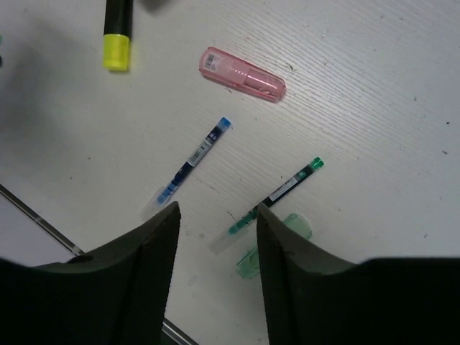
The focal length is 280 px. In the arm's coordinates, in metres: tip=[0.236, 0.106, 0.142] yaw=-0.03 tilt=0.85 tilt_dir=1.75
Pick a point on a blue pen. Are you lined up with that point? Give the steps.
Blue pen: pixel (224, 123)
Where the gripper would land, going straight down: (255, 185)
Gap right in the picture ≈ -0.030 m
Gap up in the picture ≈ 0.060 m
Picture right, in the arm's axes = (cos(yaw), sin(yaw)) = (cos(-0.03), sin(-0.03)) = (1.000, -0.030)
Picture up, in the arm's axes = (-sin(yaw), cos(yaw)) = (0.030, 1.000)
Move = gap right * picture right + gap up * picture up = -0.030 * (1.000, -0.030) + 0.060 * (0.030, 1.000) = (-0.028, 0.061) m
New position = tip + move = (0.236, 0.106) + (-0.028, 0.061) = (0.208, 0.167) m
Distance to move = sqrt((-0.028)^2 + 0.061^2) = 0.067 m
Lined up (within 0.02 m)? 0.067 >= 0.02, so no
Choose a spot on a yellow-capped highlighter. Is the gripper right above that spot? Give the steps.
Yellow-capped highlighter: pixel (118, 10)
Where the gripper would land, going straight down: (255, 185)
Gap right in the picture ≈ -0.139 m
Gap up in the picture ≈ 0.177 m
Picture right, in the arm's axes = (cos(yaw), sin(yaw)) = (cos(-0.03), sin(-0.03)) = (1.000, -0.030)
Picture up, in the arm's axes = (-sin(yaw), cos(yaw)) = (0.030, 1.000)
Move = gap right * picture right + gap up * picture up = -0.139 * (1.000, -0.030) + 0.177 * (0.030, 1.000) = (-0.134, 0.181) m
New position = tip + move = (0.236, 0.106) + (-0.134, 0.181) = (0.102, 0.287) m
Distance to move = sqrt((-0.134)^2 + 0.181^2) = 0.225 m
Lined up (within 0.02 m)? 0.225 >= 0.02, so no
